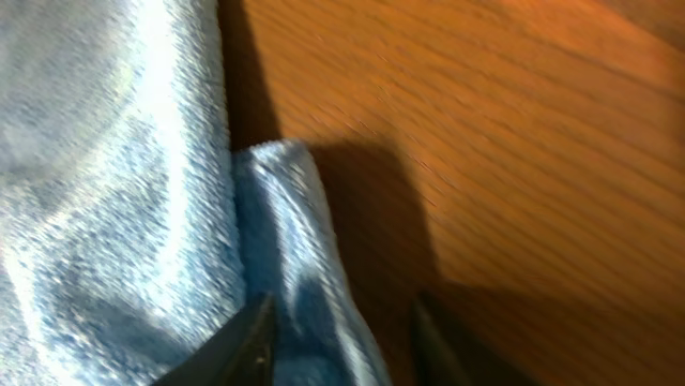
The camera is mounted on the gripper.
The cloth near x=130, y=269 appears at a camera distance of 124 millimetres.
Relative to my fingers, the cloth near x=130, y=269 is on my left.
